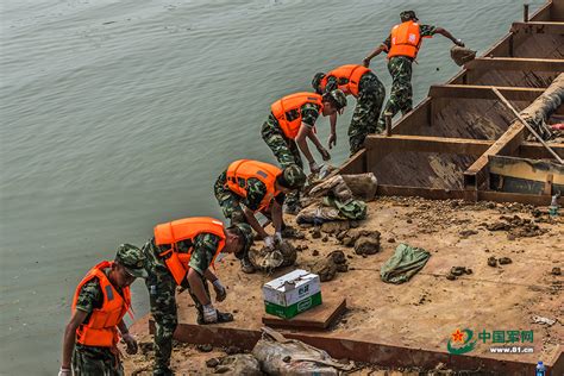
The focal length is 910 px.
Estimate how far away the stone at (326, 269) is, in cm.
838.3
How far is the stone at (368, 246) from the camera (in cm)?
885.2
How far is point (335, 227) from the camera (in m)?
9.547
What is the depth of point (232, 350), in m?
7.559
